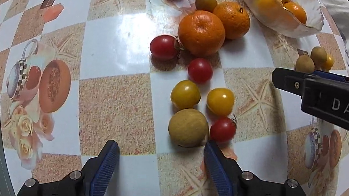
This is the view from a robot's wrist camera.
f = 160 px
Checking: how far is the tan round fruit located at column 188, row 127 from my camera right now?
around 0.11 m
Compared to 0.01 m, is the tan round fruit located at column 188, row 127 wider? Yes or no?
yes
